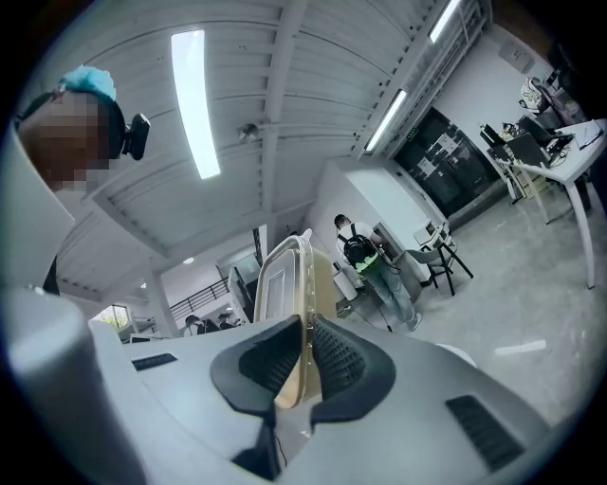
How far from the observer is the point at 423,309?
1.599 m

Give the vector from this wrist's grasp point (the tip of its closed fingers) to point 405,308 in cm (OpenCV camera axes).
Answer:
(129.9, 78.0, 145.5)

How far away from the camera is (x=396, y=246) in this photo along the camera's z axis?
2196 mm

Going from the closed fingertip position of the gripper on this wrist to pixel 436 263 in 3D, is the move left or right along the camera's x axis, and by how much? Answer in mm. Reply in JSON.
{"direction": "right", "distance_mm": 1768}

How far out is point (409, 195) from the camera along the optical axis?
2.937 meters

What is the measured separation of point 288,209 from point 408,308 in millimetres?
2878

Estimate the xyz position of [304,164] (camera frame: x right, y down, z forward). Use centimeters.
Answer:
(-2.9, -153.1, 250.9)

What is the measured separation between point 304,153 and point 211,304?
8.008 metres

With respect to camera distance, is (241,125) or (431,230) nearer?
(241,125)

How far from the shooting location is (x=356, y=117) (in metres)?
2.036

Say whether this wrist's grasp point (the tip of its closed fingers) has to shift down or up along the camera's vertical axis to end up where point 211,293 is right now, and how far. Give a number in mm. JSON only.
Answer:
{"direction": "down", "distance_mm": 2539}

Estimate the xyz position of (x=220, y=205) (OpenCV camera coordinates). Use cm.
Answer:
(-146.0, -67.5, 217.4)

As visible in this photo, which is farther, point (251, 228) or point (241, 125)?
point (251, 228)

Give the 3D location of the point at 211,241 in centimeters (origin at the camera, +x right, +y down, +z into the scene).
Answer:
(-175.8, -6.8, 238.2)

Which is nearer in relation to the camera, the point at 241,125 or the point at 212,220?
the point at 241,125

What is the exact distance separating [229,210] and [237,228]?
15.14 inches

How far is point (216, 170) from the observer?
121.6 centimetres

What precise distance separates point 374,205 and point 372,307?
204.6cm

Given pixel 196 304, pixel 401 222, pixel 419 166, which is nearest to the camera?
pixel 401 222

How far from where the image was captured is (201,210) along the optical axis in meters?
1.996

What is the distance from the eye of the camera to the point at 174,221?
1766 millimetres

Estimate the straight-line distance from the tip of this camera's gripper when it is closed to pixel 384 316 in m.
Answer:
2.805

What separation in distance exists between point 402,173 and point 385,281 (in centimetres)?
376.0

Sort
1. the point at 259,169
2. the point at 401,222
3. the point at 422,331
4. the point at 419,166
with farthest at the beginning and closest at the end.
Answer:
the point at 419,166 > the point at 401,222 > the point at 259,169 > the point at 422,331

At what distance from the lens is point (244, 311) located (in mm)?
3923

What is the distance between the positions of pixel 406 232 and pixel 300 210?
270.9cm

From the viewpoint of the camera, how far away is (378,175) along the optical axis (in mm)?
2909
